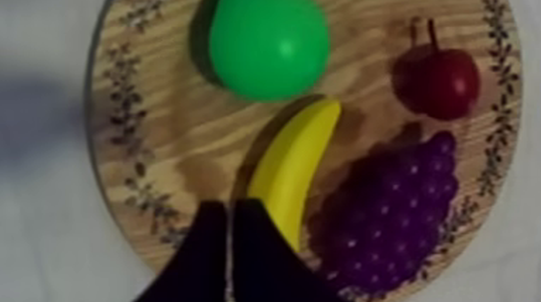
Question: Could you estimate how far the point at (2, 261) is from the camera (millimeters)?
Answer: The point at (2, 261) appears at a camera distance of 322 millimeters.

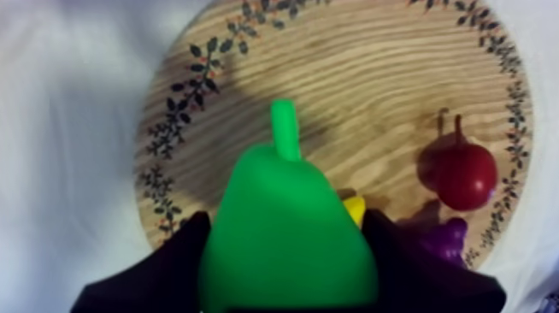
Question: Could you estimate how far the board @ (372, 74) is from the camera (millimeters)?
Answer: The board @ (372, 74) appears at a camera distance of 209 millimeters.

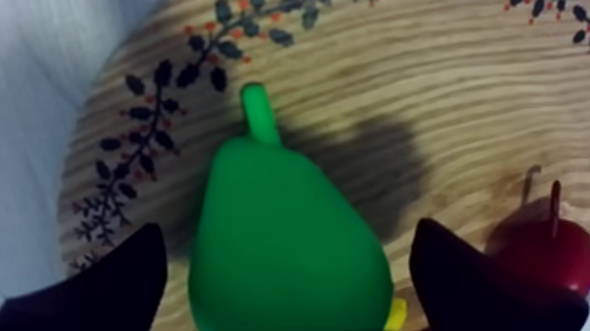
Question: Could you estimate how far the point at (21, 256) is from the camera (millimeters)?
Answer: The point at (21, 256) appears at a camera distance of 153 millimeters.

